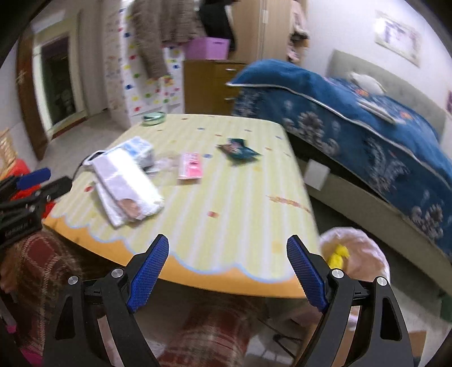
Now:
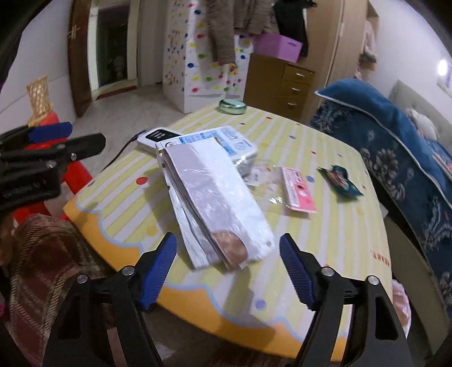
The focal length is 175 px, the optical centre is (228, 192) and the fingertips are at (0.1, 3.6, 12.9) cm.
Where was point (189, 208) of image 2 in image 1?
[107, 192]
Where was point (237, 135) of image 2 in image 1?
[141, 140]
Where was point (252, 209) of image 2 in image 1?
[144, 183]
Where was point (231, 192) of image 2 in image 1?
[129, 177]
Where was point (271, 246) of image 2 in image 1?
[160, 204]
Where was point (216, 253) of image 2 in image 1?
[123, 213]
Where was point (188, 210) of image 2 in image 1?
[107, 193]
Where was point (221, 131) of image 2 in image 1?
[131, 141]
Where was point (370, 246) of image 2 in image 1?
[267, 193]
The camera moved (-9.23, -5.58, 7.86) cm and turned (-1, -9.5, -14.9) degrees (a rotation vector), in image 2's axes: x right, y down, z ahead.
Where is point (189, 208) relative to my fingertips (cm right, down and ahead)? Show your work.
Match in image 1: (107, 192)
Lens distortion: too large to triangulate
Depth by eye: about 13.9 cm
Right of the camera = (x - centre x) * depth / focal length = (189 - 228) * 13.9 / 175 = -3.1 cm
Down from the camera = (y - centre y) * depth / focal length = (208 - 192) * 13.9 / 175 = 1.3 cm
Offset = (right, down, depth) - fingertips = (-3.1, 1.3, 13.9) - (0.1, 3.6, 12.9) = (-3.2, -2.3, 1.0) cm
Is that point where the fingertips would close? no
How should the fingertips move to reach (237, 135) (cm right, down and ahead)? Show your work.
Match in image 1: (141, 140)
Lens distortion: too large to triangulate
Depth by eye: about 21.4 cm
Right of the camera: about 1.1 cm
Down from the camera: about -7.2 cm
Offset = (right, down, depth) - fingertips = (1.1, -7.2, 21.4) - (0.1, 3.6, 12.9) = (1.0, -10.8, 8.5) cm
Is that point where the fingertips would close? no
